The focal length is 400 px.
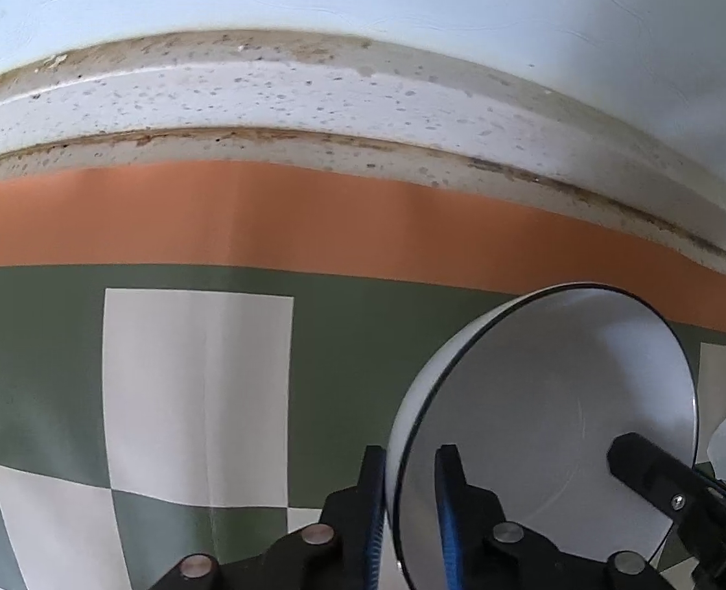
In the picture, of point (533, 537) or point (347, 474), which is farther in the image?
point (347, 474)

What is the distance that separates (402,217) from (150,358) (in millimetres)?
106

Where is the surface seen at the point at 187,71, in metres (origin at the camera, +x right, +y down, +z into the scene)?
(-0.058, -0.073, 0.105)

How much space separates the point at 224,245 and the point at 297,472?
8.6cm

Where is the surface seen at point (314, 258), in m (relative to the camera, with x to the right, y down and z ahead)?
(-0.017, -0.013, 0.141)

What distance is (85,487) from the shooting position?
4.66 inches

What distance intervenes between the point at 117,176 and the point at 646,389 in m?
0.21

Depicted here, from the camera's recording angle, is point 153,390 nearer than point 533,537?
No

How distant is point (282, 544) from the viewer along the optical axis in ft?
0.22

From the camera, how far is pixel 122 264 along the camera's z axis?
0.425ft

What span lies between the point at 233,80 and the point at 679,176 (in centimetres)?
18.2

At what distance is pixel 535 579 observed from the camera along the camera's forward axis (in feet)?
0.17

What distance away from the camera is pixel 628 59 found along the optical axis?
0.278 ft

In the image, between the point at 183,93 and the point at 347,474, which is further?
the point at 347,474

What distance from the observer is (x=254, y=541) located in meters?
0.13

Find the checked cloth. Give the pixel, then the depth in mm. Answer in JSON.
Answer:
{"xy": [197, 399], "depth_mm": 130}

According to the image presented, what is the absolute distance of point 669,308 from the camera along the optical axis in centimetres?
16.8

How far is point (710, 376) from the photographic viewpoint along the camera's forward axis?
0.17 metres
